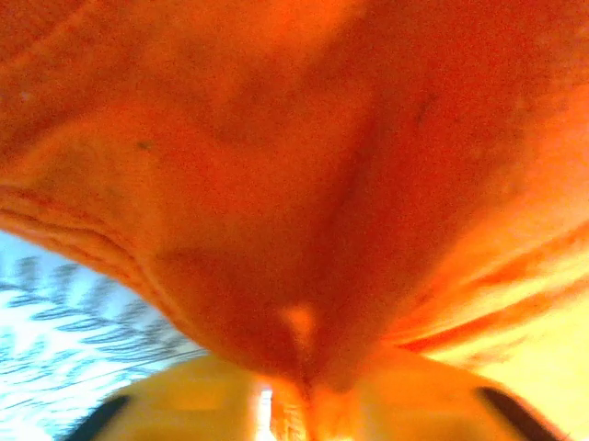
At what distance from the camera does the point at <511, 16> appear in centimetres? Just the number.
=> 6.0
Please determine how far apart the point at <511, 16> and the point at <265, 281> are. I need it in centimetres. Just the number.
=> 6.7
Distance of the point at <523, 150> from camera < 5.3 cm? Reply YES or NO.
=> NO
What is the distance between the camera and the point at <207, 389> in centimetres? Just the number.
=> 6.8
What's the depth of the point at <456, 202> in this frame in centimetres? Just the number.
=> 7.5
